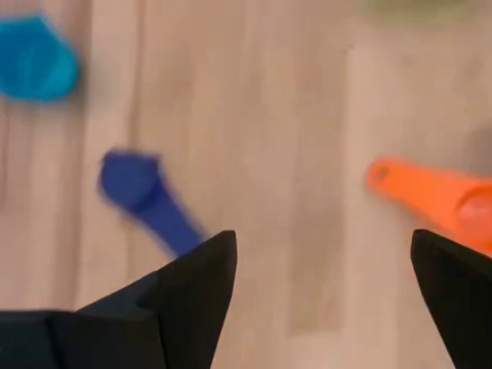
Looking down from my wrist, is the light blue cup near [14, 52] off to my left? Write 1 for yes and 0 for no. 1
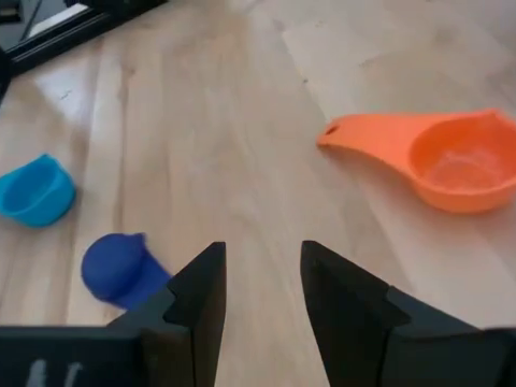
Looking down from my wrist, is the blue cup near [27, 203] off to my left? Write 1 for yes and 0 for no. 1
